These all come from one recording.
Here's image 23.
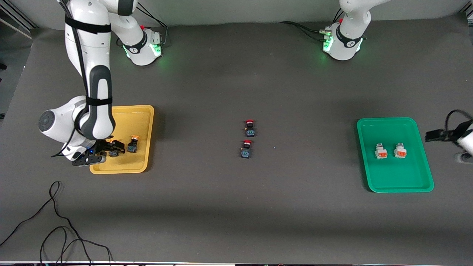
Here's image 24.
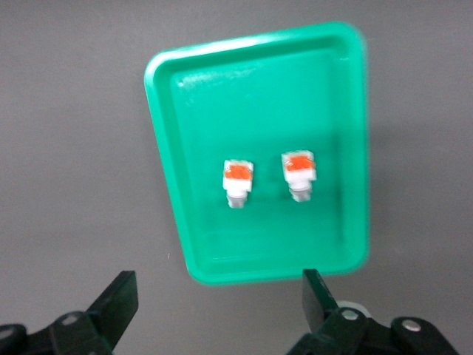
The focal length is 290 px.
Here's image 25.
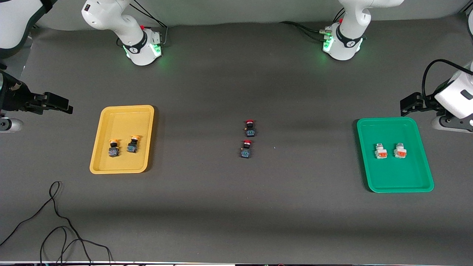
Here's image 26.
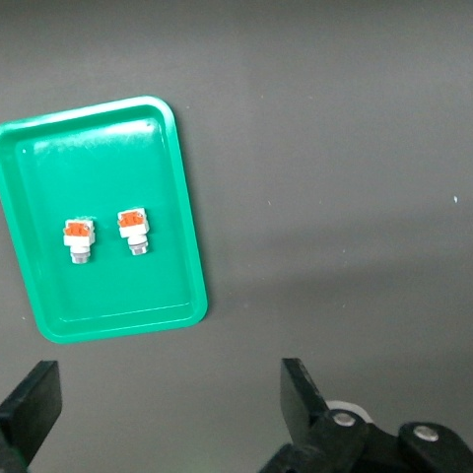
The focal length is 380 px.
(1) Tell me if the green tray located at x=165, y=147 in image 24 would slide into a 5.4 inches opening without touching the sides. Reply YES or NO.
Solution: NO
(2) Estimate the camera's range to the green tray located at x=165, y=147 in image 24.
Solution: about 14.7 inches
